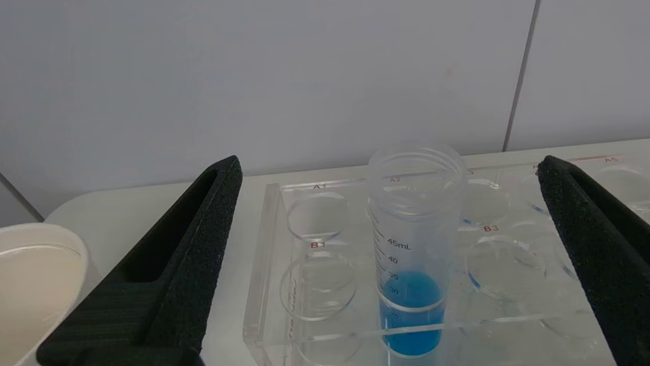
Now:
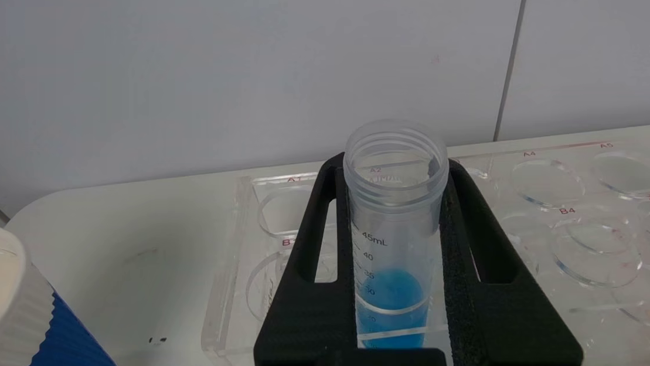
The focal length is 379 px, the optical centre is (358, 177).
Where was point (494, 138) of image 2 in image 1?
[503, 148]
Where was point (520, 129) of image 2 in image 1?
[529, 142]
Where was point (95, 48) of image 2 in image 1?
[140, 61]
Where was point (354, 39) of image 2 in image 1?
[379, 56]
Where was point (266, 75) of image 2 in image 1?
[295, 88]
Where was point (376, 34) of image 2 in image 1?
[400, 53]
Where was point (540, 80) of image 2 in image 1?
[550, 96]
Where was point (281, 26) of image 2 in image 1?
[313, 43]
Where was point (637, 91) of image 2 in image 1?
[640, 108]
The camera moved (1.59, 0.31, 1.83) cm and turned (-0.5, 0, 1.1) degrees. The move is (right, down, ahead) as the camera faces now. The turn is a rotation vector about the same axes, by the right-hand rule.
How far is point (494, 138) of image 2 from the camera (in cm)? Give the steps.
Match in image 1: (503, 148)
Lens distortion: small
With the camera's turn undone = (503, 148) rotated by (0.5, 0, -1.1) degrees = (502, 142)
Disparity in x = 502 − 494 = 8 px, too small to triangulate
Depth ≈ 31.1 cm
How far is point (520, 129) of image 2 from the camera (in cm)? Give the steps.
Match in image 1: (529, 142)
Lens distortion: small
With the camera's turn undone = (529, 142) rotated by (0.5, 0, -1.1) degrees = (528, 135)
Disparity in x = 528 − 520 = 8 px, too small to triangulate
Depth ≈ 31.1 cm
